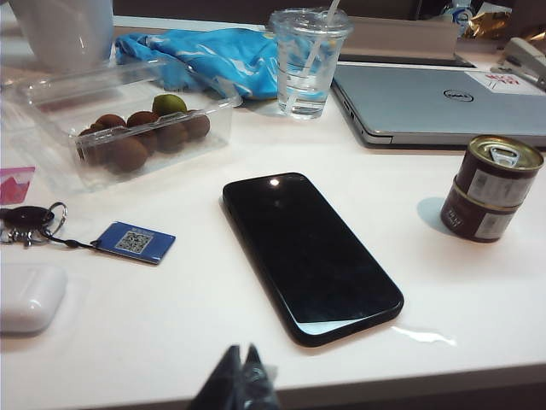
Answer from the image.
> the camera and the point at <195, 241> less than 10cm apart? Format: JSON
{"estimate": false}
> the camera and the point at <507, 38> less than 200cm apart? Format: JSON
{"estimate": true}
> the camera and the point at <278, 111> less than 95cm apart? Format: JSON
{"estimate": true}
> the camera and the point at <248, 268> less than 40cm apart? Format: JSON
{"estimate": true}
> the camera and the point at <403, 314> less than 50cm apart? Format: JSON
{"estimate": true}
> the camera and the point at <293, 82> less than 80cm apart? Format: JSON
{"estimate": true}
